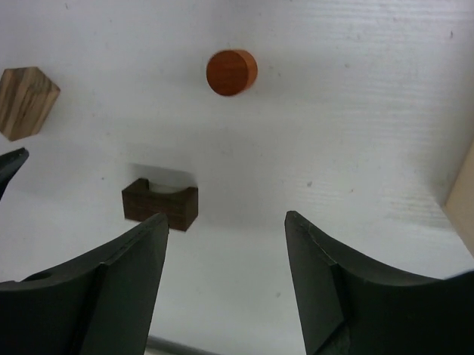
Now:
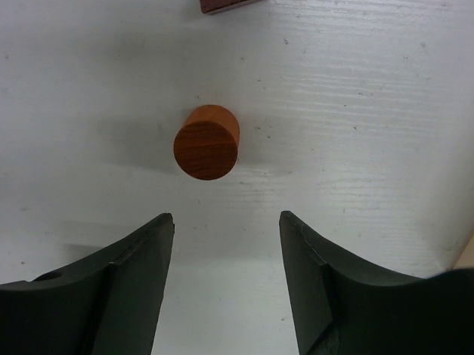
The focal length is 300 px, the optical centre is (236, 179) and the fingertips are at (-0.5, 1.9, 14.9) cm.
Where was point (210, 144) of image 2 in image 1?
[230, 67]
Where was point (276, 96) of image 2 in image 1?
[285, 42]
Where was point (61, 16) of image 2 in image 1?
out of view
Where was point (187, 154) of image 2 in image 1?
[215, 75]
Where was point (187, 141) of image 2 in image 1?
[215, 65]
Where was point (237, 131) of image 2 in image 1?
[255, 68]
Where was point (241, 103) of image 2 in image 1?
[259, 49]
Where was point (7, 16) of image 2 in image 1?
out of view
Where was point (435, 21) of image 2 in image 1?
out of view
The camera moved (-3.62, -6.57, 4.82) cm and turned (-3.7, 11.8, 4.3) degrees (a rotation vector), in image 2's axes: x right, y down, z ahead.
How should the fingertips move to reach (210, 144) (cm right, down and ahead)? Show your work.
Match in image 1: (230, 67)
Lens distortion: small
With the camera's turn undone = (230, 67) rotated by (3.7, -11.8, -4.3) degrees = (156, 44)
Disparity in y = 44 - 144 = -100 px
Pixels from centre = 44 - 179 = -135 px
Depth = (focal length · move down - pixels from centre · move ahead) / disparity = (300 · (-6.57) - (-135) · 4.82) / (-100) = (-1971 - (-650.7)) / (-100) = -1320.3 / (-100) = 13.2 cm
Right of the camera = (x - centre x) · depth / focal length = (210 - 236) · 13.2 / 300 = -1.1 cm
Down from the camera = (y - centre y) · depth / focal length = (144 - 179) · 13.2 / 300 = -1.5 cm
Offset = (right, down, depth) - fingertips = (-1.1, -1.5, 13.2) - (-0.5, 1.9, 14.9) = (-0.6, -3.4, -1.7) cm
If I closed now, would that point be between the fingertips? no
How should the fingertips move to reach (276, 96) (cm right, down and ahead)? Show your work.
Match in image 1: (285, 42)
Lens distortion: small
With the camera's turn undone = (285, 42) rotated by (3.7, -11.8, -4.3) degrees = (212, 18)
Disparity in y = 18 - 96 = -78 px
Pixels from centre = 18 - 179 = -161 px
Depth = (focal length · move down - pixels from centre · move ahead) / disparity = (300 · (-6.57) - (-161) · 4.82) / (-78) = (-1971 - (-776.02)) / (-78) = -1194.98 / (-78) = 15.3 cm
Right of the camera = (x - centre x) · depth / focal length = (276 - 236) · 15.3 / 300 = 2.0 cm
Down from the camera = (y - centre y) · depth / focal length = (96 - 179) · 15.3 / 300 = -4.2 cm
Offset = (right, down, depth) - fingertips = (2.0, -4.2, 15.3) - (-0.5, 1.9, 14.9) = (2.5, -6.1, 0.4) cm
If I closed now, would that point be between the fingertips? no
